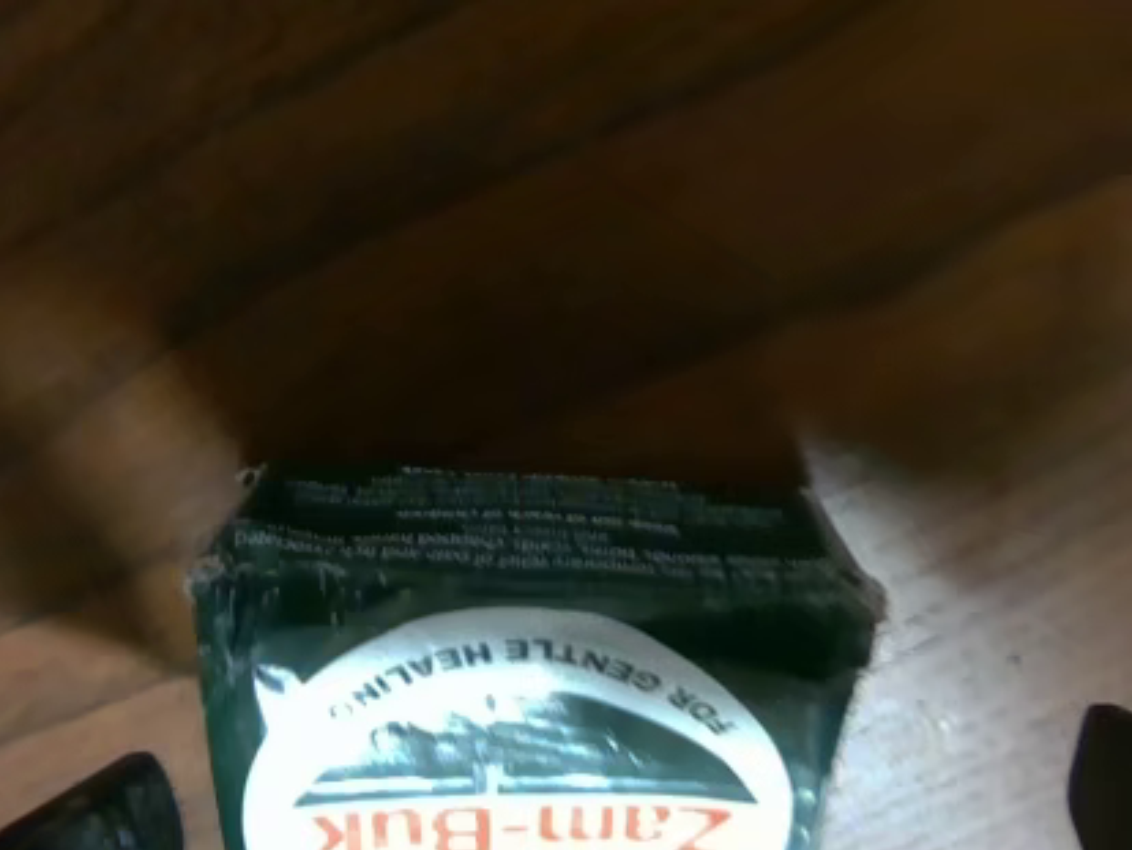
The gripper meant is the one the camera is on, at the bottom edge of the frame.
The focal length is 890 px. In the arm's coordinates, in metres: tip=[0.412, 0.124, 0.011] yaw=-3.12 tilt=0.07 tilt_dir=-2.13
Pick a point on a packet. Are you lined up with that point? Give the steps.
Packet: pixel (531, 660)
Going straight down, the gripper lands at: (597, 813)
Offset right in the image ~ -0.007 m
Offset up in the image ~ 0.023 m
Image right, in the arm's axes = (cos(yaw), sin(yaw)) = (cos(-3.12), sin(-3.12)) = (-1.000, -0.022)
Image up, in the arm's axes = (-sin(yaw), cos(yaw)) = (0.022, -1.000)
Move = offset right * image right + offset up * image up = -0.007 * (-1.000, -0.022) + 0.023 * (0.022, -1.000) = (0.008, -0.023) m
Goal = tip + move = (0.412, 0.124) + (0.008, -0.023) = (0.420, 0.101) m
Distance to move = sqrt(0.008**2 + (-0.023)**2) = 0.024 m
Lined up (within 0.02 m)? 0.024 >= 0.02, so no
